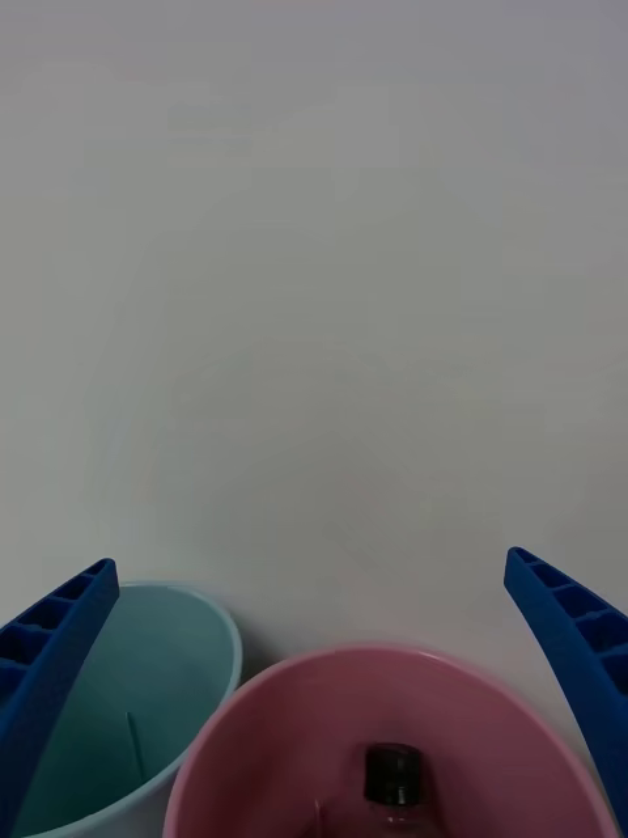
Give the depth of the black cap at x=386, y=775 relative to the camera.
Around 25.8 centimeters.
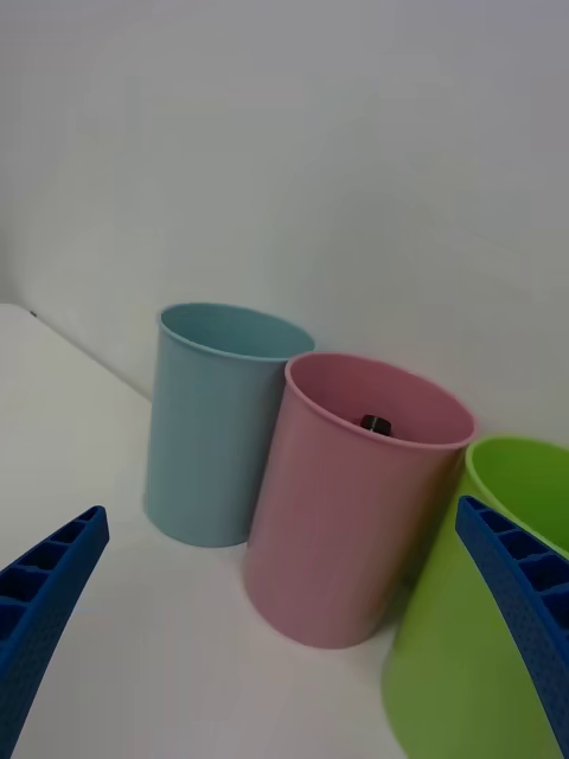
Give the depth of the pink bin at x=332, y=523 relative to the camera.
Around 36.9 centimeters.
